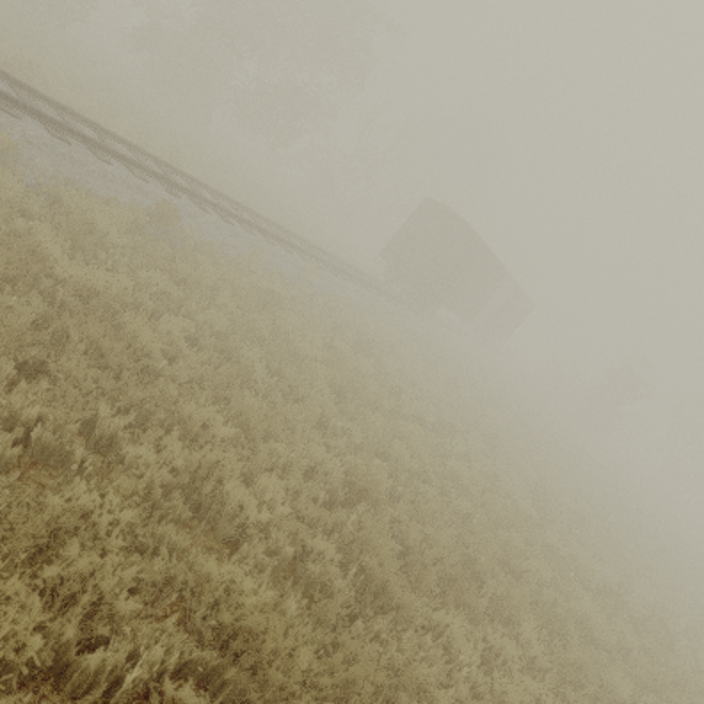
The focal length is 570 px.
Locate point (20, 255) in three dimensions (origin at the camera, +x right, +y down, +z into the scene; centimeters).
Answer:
(-389, -118, 688)

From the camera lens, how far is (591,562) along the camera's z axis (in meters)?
12.3

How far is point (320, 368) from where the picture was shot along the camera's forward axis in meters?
10.8

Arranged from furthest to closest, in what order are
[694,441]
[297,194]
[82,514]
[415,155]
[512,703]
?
[415,155] > [694,441] > [297,194] > [512,703] > [82,514]

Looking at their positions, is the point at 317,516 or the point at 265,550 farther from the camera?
the point at 317,516

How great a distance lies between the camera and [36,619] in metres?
3.30

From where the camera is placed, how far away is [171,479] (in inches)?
238

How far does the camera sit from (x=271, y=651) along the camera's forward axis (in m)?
4.77

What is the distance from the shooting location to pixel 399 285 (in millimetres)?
27422

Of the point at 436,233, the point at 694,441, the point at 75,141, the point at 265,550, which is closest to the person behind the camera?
the point at 265,550

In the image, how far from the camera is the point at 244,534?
6023mm

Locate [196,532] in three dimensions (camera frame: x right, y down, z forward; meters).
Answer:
(-1.46, 1.67, 5.75)

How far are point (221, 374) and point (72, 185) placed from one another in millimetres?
4815

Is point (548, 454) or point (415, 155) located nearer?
point (548, 454)

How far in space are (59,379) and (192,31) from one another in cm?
2891

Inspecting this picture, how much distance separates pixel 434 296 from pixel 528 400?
357 inches

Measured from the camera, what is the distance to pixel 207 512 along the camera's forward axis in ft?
19.6

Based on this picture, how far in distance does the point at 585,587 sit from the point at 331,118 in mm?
31391

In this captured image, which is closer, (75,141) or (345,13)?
(75,141)

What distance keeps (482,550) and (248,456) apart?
4.00 m

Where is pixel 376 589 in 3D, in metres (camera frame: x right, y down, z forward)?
(0.28, 2.45, 6.31)

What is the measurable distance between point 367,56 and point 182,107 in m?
11.8
